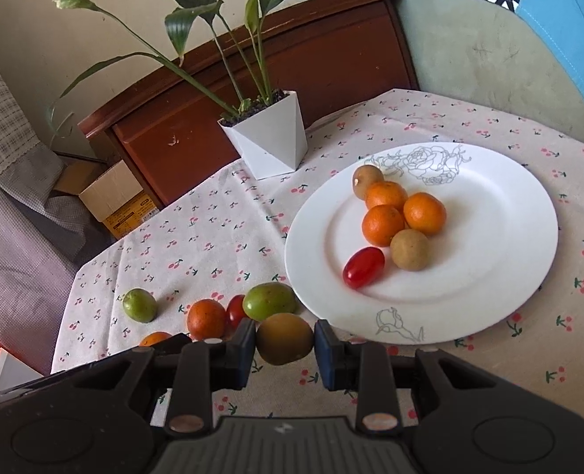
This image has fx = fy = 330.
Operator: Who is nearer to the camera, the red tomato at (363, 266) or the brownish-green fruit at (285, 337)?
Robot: The brownish-green fruit
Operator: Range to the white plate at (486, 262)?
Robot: 7.1 inches
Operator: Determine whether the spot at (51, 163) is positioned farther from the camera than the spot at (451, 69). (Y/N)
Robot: Y
